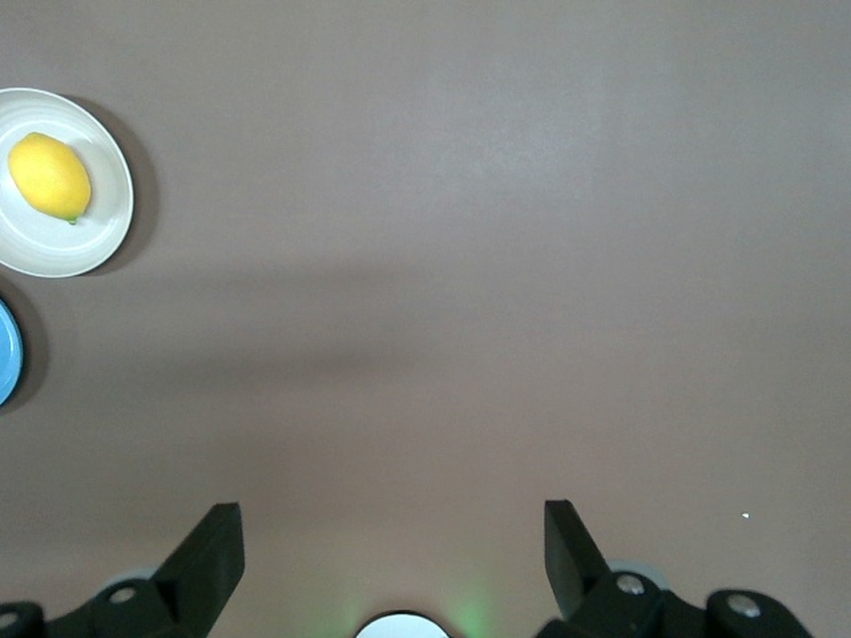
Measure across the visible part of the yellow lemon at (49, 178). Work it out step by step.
Real span ≈ 6.8 cm
Opposite edges: (27, 201), (75, 153)
Span in the image = √((75 − 27)² + (201 − 153)²) = 68 px
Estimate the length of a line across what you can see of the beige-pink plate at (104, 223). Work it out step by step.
Real span ≈ 19.2 cm
Opposite edges: (67, 99), (67, 277)
Span in the image = 277 − 99 = 178 px
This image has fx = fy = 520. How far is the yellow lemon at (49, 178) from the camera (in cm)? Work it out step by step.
Distance from the camera = focal length × real span ÷ span in the image = 520 × 6.8 ÷ 68 = 52.0 cm
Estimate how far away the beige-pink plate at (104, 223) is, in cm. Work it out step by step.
Distance from the camera = focal length × real span ÷ span in the image = 520 × 19.2 ÷ 178 = 56.1 cm
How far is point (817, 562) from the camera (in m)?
0.716
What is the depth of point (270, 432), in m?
0.654
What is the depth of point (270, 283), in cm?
61.0
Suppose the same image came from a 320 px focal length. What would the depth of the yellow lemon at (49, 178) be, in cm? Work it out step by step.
Distance from the camera = focal length × real span ÷ span in the image = 320 × 6.8 ÷ 68 = 32.0 cm
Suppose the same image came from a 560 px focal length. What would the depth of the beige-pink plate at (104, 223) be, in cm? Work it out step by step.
Distance from the camera = focal length × real span ÷ span in the image = 560 × 19.2 ÷ 178 = 60.4 cm
